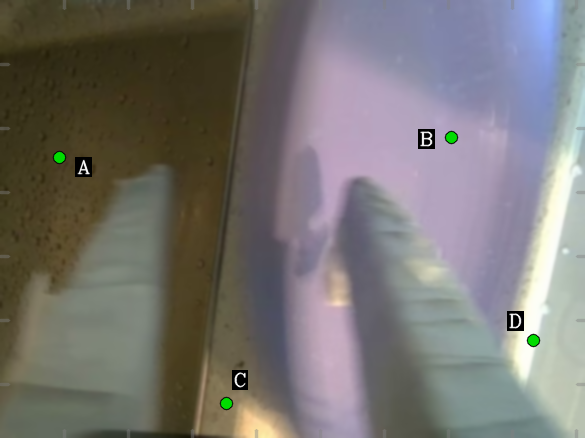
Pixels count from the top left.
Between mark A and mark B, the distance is 14.2 cm.
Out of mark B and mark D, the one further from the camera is mark D.
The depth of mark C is 15.9 cm.
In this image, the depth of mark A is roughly 19.4 cm.
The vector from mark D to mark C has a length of 19.1 cm.
